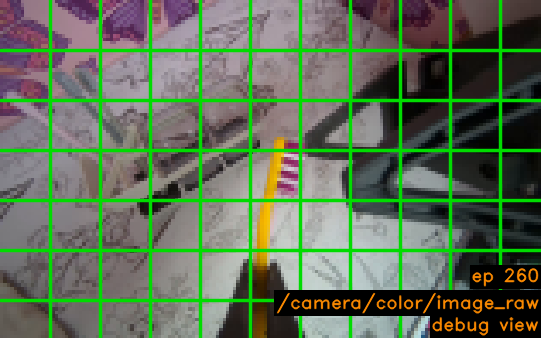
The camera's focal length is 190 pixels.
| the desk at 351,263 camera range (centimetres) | 29.4 |
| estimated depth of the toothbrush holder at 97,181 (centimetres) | 22.3 |
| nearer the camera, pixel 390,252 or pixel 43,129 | pixel 390,252 |
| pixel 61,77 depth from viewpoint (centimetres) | 16.5 |
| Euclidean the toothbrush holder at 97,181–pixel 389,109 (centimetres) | 30.1 |
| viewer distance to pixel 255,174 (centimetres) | 34.1 |
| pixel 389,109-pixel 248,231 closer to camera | pixel 389,109 |
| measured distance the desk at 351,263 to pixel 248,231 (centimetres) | 16.8 |
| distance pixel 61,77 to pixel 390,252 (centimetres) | 45.1 |
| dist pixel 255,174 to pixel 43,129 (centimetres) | 41.9 |
